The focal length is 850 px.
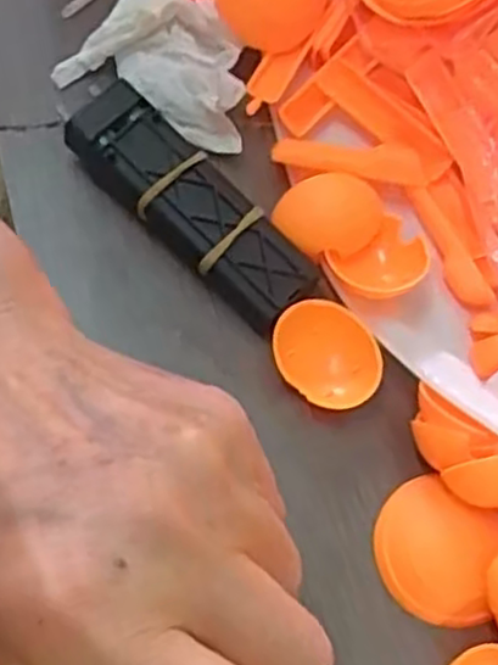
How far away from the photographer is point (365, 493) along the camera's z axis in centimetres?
31.5

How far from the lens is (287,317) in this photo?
1.049 ft

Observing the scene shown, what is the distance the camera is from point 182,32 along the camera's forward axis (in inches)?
14.01

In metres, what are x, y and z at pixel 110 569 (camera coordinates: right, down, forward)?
(-0.022, 0.037, 0.129)

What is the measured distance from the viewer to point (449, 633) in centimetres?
30.3

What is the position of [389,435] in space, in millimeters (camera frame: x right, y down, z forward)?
(52, 39, 320)

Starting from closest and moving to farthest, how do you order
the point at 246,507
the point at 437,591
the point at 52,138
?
the point at 246,507 → the point at 437,591 → the point at 52,138

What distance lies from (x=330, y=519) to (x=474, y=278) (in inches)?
4.34

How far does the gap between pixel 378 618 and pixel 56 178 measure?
0.703 feet

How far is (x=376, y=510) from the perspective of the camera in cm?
31.3

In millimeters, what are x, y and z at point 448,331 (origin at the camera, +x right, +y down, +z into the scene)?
(77, 1, 336)

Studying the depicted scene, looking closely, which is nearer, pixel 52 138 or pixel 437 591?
pixel 437 591

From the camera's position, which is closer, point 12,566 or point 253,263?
point 12,566

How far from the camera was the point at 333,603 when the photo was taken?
12.07 inches

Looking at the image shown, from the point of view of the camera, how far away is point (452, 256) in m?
0.34

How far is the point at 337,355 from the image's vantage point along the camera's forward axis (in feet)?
1.05

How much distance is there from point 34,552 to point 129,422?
32 mm

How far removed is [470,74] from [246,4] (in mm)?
95

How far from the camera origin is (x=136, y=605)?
0.425ft

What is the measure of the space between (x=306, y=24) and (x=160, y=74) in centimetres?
6.9

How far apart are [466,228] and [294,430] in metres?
0.11

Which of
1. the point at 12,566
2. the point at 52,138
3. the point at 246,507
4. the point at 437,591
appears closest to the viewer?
the point at 12,566

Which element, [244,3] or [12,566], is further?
[244,3]
